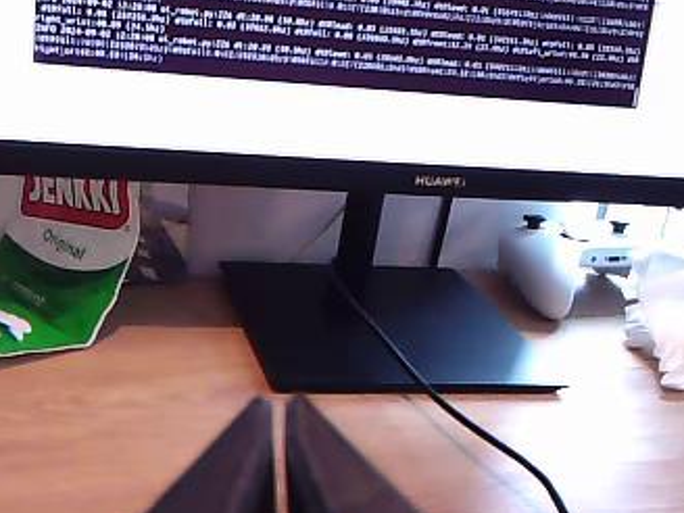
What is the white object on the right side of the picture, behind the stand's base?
A game controller
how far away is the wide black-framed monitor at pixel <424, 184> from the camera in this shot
I'd estimate 0.552 meters.
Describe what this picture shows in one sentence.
A gripper points at a wooden desk holding a Huawei monitor on a black stand, with a green and white Jenkki bag on the left, a white game controller on the right and a black cable running across the stand's base.
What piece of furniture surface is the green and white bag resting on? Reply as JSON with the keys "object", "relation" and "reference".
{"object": "green and white bag", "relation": "on", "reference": "wooden desk"}
